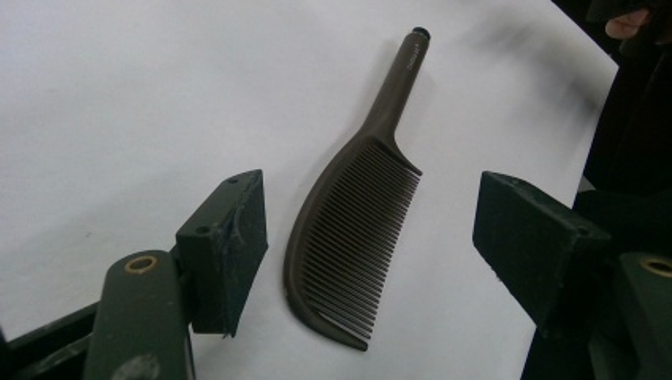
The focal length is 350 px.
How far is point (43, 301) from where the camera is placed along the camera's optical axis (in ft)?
0.36

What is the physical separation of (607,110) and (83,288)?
48.9 centimetres

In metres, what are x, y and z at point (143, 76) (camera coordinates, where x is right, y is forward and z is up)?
(-0.092, 0.163, 0.054)

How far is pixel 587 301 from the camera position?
72 mm

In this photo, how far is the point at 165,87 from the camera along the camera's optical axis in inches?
6.50

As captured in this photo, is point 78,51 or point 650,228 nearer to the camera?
point 78,51

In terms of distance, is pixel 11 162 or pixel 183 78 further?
pixel 183 78

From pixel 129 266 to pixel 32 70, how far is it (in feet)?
0.43

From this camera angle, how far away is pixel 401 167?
0.20 meters

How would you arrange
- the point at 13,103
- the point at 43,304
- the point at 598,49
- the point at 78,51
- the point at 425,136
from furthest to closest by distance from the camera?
the point at 598,49
the point at 425,136
the point at 78,51
the point at 13,103
the point at 43,304

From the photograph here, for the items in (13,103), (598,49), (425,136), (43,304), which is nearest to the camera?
(43,304)

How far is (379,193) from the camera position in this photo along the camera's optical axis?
0.19 m

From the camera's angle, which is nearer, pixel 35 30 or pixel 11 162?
pixel 11 162

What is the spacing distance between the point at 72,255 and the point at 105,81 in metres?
0.08

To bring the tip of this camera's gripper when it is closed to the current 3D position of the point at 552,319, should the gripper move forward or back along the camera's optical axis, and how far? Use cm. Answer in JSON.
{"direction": "back", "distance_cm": 3.6}

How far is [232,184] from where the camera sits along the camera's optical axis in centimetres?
9.4

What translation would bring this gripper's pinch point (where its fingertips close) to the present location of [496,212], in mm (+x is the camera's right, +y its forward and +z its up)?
(35, -16, -4)

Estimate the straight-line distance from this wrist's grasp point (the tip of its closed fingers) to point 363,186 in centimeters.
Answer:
6.9

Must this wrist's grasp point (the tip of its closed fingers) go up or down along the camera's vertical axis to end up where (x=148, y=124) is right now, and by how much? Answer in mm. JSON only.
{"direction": "up", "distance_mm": 32}

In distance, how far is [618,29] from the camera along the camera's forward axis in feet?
1.03

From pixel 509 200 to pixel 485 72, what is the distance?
0.26 metres

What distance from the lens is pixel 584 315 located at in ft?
0.24

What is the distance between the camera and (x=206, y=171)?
15.5 cm

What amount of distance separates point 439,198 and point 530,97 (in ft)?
0.60

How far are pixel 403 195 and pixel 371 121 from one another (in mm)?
47

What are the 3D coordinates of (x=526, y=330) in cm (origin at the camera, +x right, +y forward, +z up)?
(10.8, 19.4, -7.9)

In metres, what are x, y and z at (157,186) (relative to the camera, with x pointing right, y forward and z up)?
(-0.074, 0.143, 0.002)
